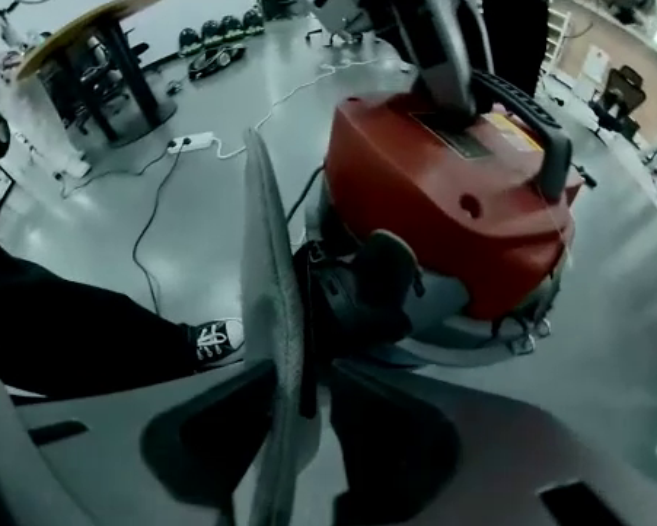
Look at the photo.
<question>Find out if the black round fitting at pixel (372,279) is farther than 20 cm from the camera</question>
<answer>no</answer>
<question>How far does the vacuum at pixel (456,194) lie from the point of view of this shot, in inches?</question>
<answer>Roughly 4 in from the viewpoint.</answer>
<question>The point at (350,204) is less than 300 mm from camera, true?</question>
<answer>yes</answer>
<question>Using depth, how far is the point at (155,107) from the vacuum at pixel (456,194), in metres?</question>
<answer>Just about 1.85 m.</answer>
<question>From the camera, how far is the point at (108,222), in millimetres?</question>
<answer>Estimated at 652 mm.</answer>
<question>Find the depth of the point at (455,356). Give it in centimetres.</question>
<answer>The camera is 17 cm from the point at (455,356).</answer>
